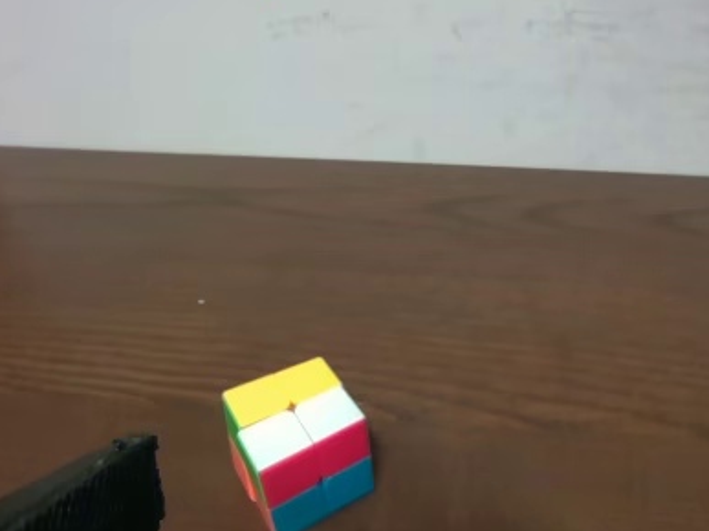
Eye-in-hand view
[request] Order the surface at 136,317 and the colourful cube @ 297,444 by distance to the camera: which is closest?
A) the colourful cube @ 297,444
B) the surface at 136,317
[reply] A
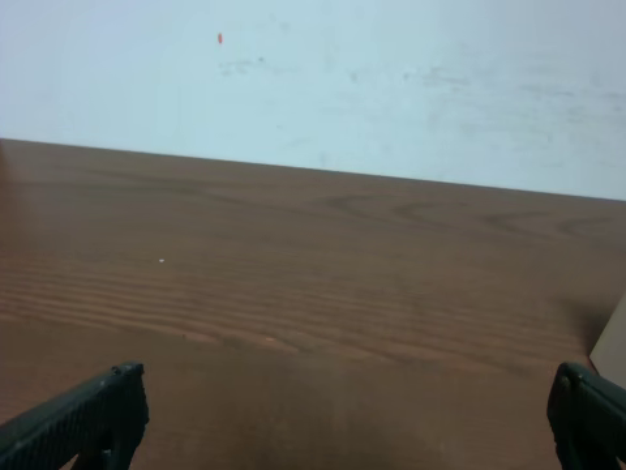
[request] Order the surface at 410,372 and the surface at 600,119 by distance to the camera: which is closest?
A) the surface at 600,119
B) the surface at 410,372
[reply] B
